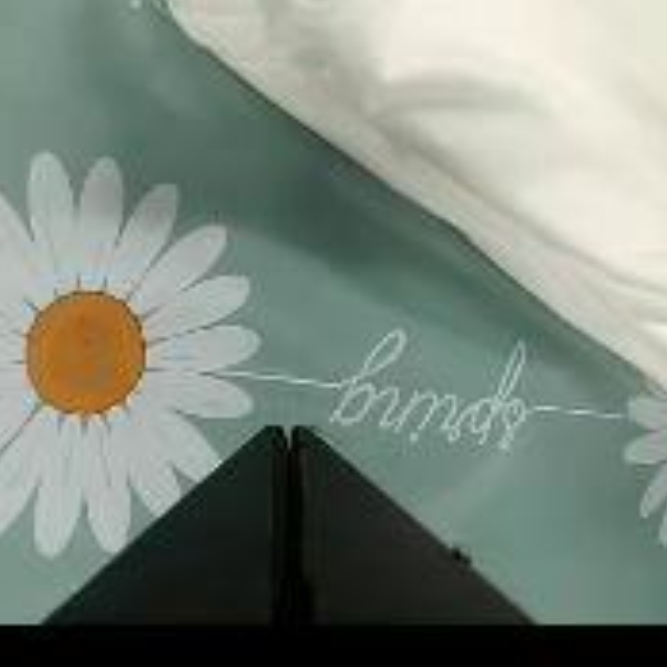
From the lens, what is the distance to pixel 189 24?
11.33 inches

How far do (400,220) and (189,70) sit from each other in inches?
3.83

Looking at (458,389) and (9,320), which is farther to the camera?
(458,389)

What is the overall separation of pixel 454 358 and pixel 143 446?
132 millimetres

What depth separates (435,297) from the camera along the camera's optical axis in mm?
355

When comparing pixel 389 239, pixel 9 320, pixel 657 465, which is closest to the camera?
pixel 9 320

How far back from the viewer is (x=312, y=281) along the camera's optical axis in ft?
1.061

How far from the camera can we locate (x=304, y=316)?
32.2 centimetres

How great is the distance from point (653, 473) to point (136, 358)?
26.0 centimetres

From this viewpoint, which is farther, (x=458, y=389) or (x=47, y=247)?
(x=458, y=389)

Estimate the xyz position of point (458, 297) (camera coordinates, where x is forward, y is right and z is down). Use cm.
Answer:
(36.2, 4.9, -1.4)

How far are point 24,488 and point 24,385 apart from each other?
0.030 meters

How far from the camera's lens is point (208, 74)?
0.979ft

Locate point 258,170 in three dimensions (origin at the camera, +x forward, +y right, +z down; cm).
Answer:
(31.0, -2.5, -5.5)

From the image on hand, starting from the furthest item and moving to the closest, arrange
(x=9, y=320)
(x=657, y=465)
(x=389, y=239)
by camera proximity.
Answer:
(x=657, y=465)
(x=389, y=239)
(x=9, y=320)

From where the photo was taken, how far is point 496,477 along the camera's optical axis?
0.375 meters

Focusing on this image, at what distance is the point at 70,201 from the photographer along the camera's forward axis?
27.4cm

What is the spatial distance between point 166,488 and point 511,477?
6.02 inches

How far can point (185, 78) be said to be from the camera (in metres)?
0.294

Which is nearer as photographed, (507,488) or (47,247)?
(47,247)

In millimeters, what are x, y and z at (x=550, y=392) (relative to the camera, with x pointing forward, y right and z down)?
(391, 91, 25)

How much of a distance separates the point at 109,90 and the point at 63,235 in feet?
0.156

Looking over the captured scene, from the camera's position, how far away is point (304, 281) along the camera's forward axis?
32.1cm
